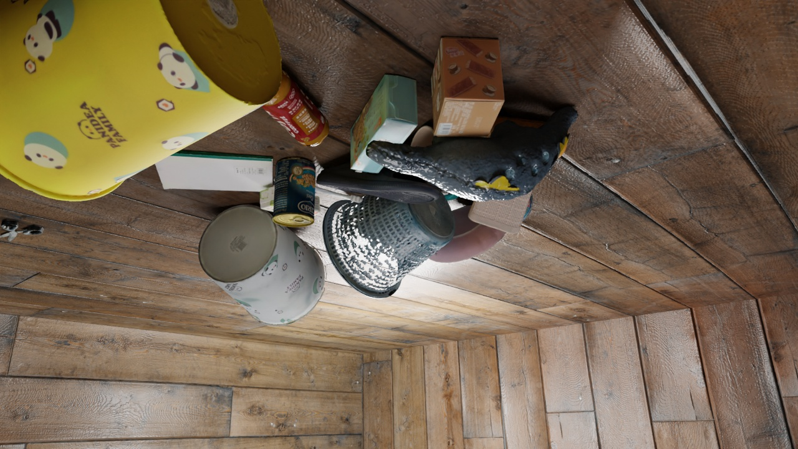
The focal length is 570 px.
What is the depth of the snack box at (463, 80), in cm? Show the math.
Opposite edges: (468, 37), (468, 136)
Physical size ≈ 13.1 cm
Apparent size = 136 − 37 = 99 px
Distance from the camera = focal length × physical size / apparent size = 570 × 13.1 / 99 = 75.4 cm
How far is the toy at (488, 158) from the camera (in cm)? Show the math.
Opposite edges: (366, 153), (578, 114)
Physical size ≈ 30.9 cm
Apparent size = √((578 − 366)² + (153 − 114)²) = 216 px
Distance from the camera = focal length × physical size / apparent size = 570 × 30.9 / 216 = 81.5 cm
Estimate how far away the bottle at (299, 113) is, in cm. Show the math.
Opposite edges: (277, 91), (325, 138)
Physical size ≈ 9.5 cm
Apparent size = √((325 − 277)² + (138 − 91)²) = 67 px
Distance from the camera = focal length × physical size / apparent size = 570 × 9.5 / 67 = 80.8 cm
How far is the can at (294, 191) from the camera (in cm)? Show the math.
Opposite edges: (295, 156), (293, 227)
Physical size ≈ 13.0 cm
Apparent size = √((295 − 293)² + (227 − 156)²) = 71 px
Distance from the camera = focal length × physical size / apparent size = 570 × 13.0 / 71 = 104.4 cm
